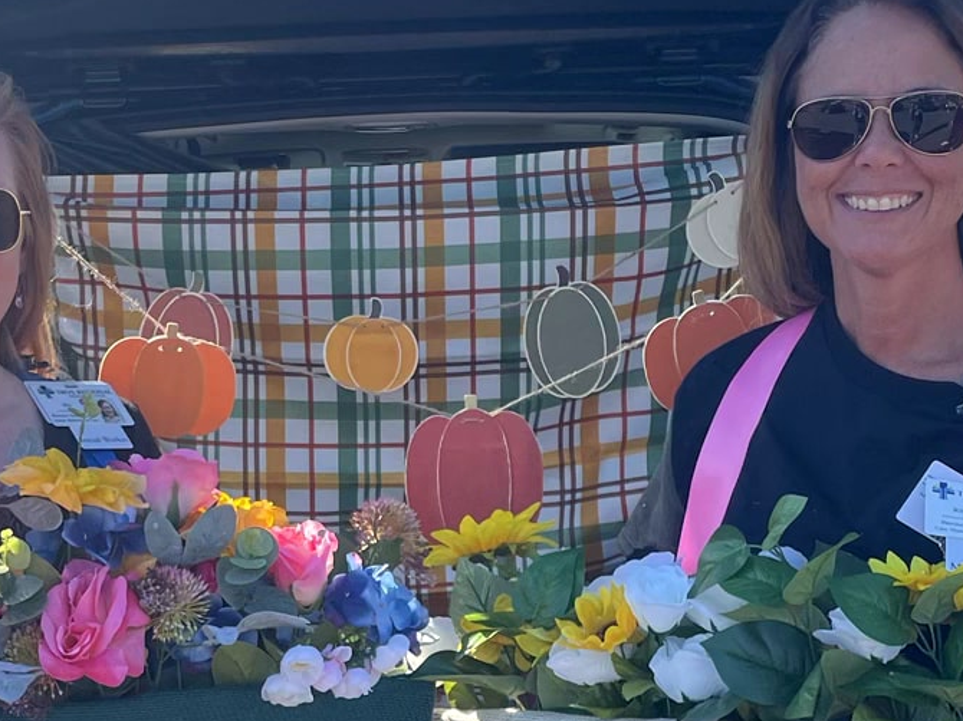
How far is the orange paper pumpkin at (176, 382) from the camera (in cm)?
332.2
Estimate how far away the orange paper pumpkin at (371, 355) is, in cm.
372.1
